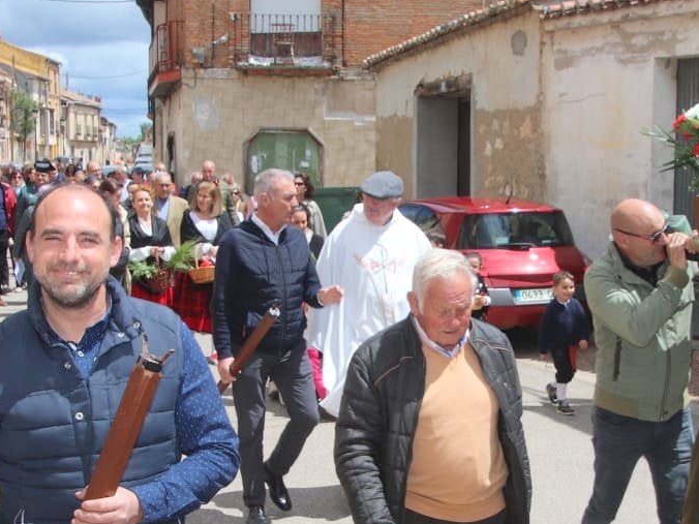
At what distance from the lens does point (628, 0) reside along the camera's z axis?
13406 mm

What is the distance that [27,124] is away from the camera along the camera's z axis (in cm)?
7658

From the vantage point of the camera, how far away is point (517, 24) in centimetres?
1626

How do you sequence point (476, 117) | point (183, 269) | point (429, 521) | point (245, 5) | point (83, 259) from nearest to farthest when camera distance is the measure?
point (83, 259)
point (429, 521)
point (183, 269)
point (476, 117)
point (245, 5)

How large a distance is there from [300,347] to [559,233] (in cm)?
623

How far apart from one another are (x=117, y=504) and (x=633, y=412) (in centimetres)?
262

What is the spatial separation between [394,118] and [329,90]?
22.7 ft

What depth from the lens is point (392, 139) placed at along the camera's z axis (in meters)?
23.5

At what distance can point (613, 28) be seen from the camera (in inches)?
549

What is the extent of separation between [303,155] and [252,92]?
198 cm

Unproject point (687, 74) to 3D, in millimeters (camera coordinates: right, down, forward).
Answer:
(3768, -2090, 13189)

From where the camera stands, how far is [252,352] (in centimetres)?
651

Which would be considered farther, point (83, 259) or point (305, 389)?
point (305, 389)

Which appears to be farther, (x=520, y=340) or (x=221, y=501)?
(x=520, y=340)

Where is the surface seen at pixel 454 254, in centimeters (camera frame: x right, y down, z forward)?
(34, -2, 390)

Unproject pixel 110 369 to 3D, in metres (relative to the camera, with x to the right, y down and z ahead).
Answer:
(-0.55, 0.25, 2.82)

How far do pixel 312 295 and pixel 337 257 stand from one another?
36cm

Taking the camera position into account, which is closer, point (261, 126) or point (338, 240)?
point (338, 240)

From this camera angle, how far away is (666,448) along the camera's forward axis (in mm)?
4747

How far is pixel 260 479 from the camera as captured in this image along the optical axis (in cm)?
660

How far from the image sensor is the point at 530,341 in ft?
40.8

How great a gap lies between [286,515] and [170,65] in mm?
26131

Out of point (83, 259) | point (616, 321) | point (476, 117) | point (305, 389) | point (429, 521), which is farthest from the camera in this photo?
point (476, 117)
